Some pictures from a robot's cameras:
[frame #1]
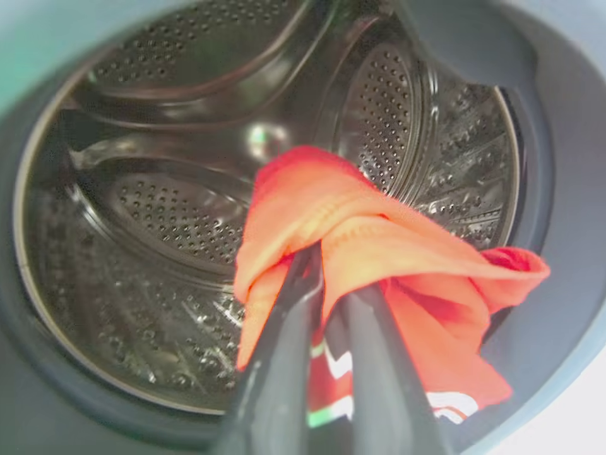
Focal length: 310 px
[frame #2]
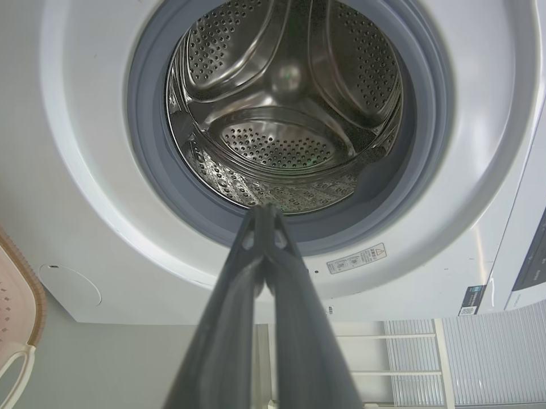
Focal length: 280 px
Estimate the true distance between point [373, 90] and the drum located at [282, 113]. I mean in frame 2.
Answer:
208 mm.
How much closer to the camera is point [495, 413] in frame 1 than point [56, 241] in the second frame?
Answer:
189 mm.
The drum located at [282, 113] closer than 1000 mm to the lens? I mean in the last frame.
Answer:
Yep.
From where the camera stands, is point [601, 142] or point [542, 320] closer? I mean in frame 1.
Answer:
Point [601, 142].
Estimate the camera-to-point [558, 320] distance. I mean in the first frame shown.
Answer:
200 mm.
